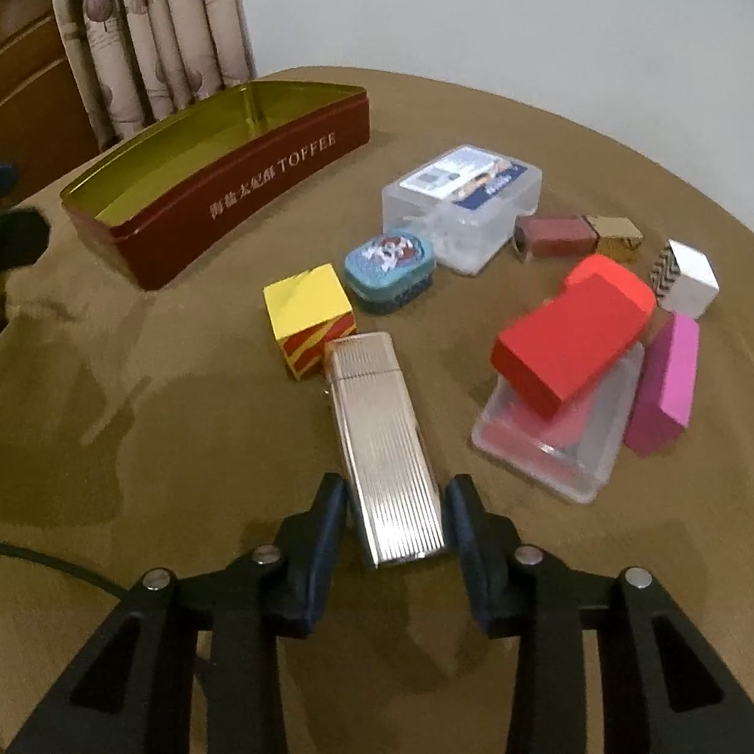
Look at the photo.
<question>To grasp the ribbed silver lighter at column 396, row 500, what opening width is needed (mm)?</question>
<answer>Roughly 24 millimetres.</answer>
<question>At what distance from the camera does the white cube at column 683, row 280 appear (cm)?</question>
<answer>Roughly 16 centimetres.</answer>
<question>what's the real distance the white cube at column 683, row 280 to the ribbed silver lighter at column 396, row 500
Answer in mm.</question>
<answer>Roughly 191 millimetres.</answer>
